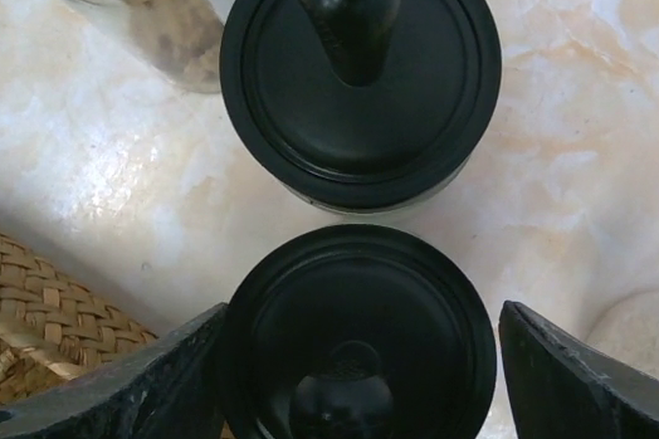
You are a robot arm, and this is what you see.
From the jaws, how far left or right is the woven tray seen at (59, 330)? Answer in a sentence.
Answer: To line the gripper up with the woven tray seen at (59, 330), it needs to move 4.1in left.
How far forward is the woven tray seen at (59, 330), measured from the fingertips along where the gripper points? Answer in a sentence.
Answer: The approach depth from the fingertips to the woven tray seen at (59, 330) is about 0.5in.
